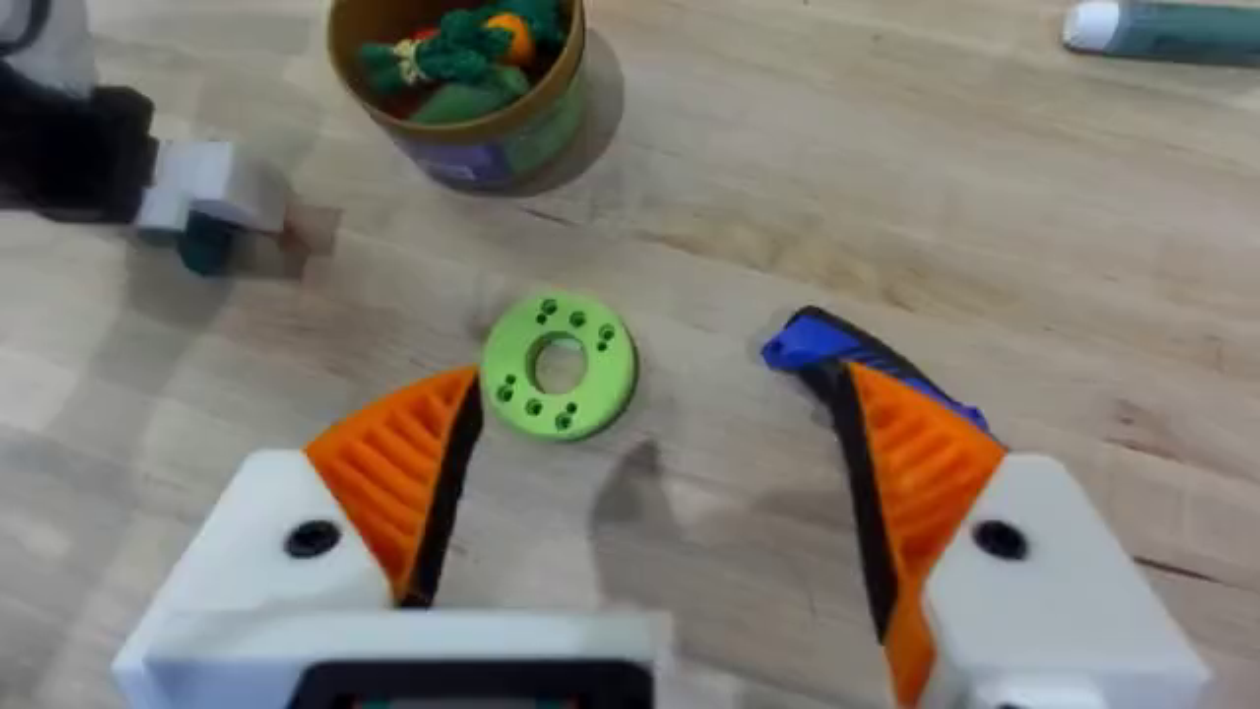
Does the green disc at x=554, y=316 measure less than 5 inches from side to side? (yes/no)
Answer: yes
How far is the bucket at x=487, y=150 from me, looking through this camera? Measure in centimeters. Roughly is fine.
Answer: The bucket at x=487, y=150 sits about 40 centimeters away.
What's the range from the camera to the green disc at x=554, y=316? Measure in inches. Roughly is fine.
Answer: Around 17 inches.
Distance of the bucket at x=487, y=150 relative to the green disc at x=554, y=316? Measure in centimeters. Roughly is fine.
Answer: I'd say 10 centimeters.
